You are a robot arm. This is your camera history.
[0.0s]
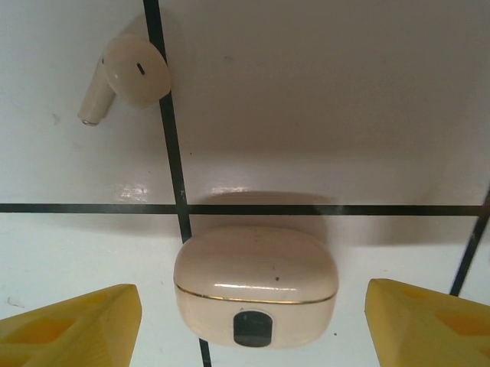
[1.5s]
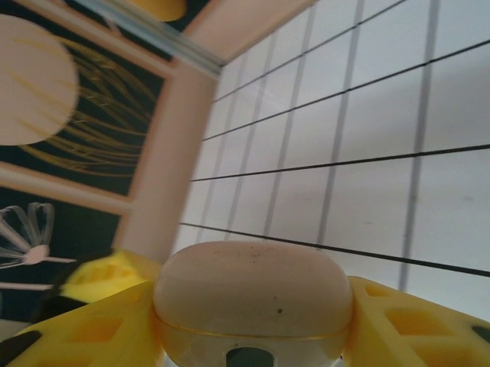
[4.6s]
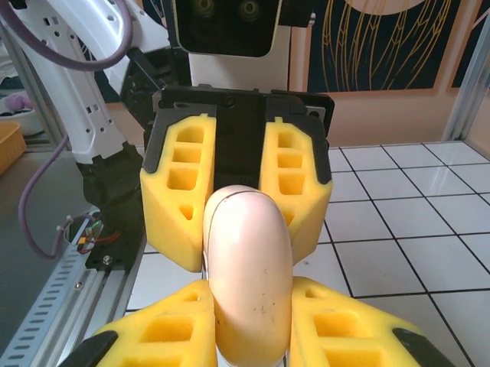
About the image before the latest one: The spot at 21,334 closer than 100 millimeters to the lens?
yes

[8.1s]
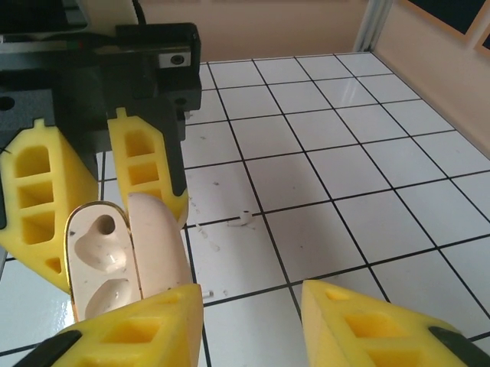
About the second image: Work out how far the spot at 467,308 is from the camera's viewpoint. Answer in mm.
220 millimeters

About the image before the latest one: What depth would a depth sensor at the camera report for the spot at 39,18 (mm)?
324 millimeters

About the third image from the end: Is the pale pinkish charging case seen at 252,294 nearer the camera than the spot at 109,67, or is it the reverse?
the pale pinkish charging case seen at 252,294

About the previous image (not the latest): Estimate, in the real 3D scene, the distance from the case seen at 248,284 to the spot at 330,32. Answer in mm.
705 millimeters

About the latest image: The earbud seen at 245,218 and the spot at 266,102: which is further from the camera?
the spot at 266,102

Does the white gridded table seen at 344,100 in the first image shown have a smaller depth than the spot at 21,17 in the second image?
yes

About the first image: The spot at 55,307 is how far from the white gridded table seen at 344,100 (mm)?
93 millimeters

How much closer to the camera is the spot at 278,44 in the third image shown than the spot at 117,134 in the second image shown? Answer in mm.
538 millimeters

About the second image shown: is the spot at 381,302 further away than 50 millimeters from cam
yes

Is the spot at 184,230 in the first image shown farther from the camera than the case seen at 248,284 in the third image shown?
yes

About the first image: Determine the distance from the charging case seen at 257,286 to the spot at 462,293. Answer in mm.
83 millimeters

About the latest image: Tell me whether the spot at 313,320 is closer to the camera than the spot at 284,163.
yes

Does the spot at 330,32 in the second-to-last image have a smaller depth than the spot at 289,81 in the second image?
no

